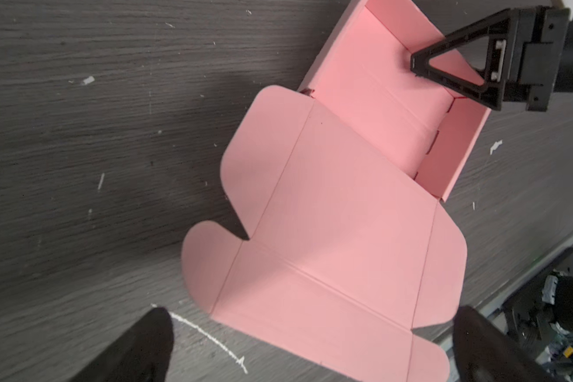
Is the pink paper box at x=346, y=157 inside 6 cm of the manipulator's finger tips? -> no
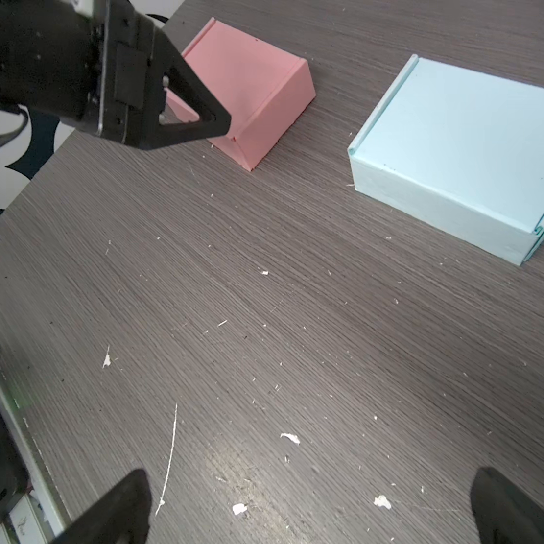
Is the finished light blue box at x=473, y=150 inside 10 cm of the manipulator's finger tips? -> no
